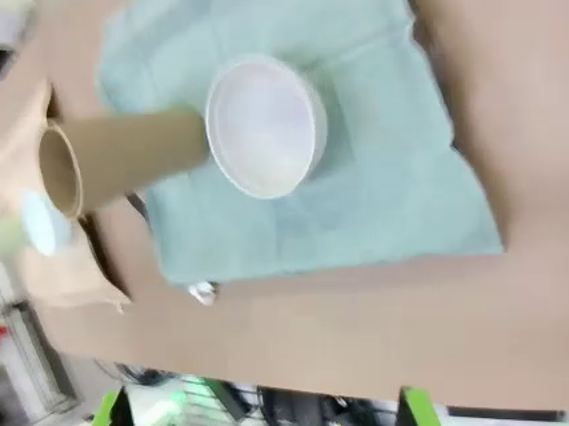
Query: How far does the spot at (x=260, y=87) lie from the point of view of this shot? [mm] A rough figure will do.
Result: ~407 millimetres
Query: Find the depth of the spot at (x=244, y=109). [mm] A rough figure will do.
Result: ~413 millimetres
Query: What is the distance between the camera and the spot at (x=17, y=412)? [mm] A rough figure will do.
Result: ~3594 millimetres
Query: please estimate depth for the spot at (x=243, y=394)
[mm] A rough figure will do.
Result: ~866 millimetres
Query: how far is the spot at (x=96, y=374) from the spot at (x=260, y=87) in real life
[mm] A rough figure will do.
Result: ~3277 millimetres
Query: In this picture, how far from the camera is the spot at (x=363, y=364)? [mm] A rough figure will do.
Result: ~463 millimetres
